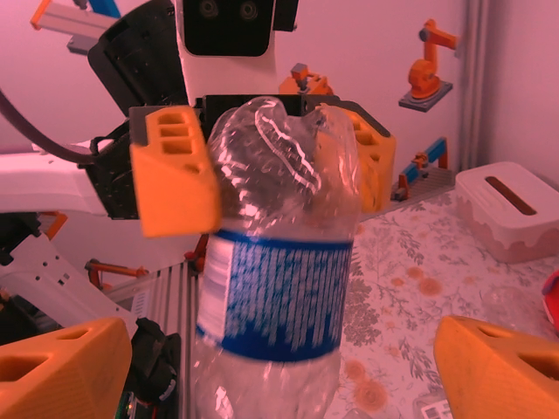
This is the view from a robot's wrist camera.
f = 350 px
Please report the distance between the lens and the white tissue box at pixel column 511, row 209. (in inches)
23.1 in.
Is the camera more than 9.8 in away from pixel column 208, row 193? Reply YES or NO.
NO.
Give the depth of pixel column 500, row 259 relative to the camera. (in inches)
23.9 in.
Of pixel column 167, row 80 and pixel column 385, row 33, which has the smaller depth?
Pixel column 167, row 80.
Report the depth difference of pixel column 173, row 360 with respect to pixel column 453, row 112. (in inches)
-7.8 in.
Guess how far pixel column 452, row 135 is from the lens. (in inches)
32.2 in.
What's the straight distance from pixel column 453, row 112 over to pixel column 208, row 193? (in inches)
32.4 in.
